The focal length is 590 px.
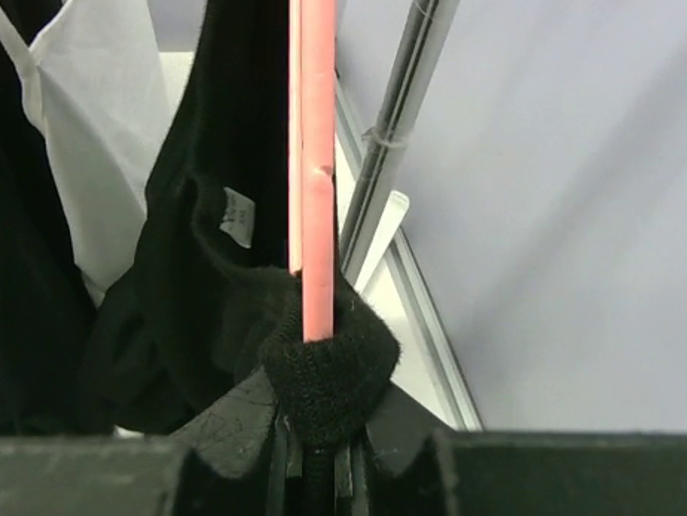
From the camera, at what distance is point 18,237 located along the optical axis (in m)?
0.314

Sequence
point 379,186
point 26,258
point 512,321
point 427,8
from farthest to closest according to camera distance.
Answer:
1. point 512,321
2. point 379,186
3. point 26,258
4. point 427,8

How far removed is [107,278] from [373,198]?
0.187 meters

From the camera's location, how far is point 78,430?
0.423m

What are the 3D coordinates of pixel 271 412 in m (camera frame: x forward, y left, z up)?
(0.089, 0.011, -0.024)

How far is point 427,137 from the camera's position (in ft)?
2.096

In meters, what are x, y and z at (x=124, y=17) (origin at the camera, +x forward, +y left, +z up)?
(0.365, 0.139, 0.153)

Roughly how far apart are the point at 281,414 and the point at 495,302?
19.68 inches

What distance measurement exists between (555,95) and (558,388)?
241 mm

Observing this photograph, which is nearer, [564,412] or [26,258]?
[26,258]

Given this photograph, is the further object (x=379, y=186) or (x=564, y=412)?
(x=564, y=412)

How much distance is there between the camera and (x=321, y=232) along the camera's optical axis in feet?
0.302

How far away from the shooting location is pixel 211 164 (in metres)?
0.218

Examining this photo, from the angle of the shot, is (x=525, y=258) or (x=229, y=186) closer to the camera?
(x=229, y=186)

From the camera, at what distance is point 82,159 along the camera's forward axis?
31.3cm

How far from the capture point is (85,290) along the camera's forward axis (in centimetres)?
38.8

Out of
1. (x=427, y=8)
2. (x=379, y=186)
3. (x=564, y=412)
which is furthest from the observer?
(x=564, y=412)

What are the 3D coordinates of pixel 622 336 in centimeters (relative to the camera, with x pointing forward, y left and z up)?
(43.3, -20.4, -5.8)

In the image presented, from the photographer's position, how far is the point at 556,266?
1.599ft

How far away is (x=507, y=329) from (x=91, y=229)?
0.377 metres

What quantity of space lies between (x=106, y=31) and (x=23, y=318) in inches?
7.09

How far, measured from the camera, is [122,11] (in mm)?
362

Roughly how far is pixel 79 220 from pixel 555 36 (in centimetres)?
37.4
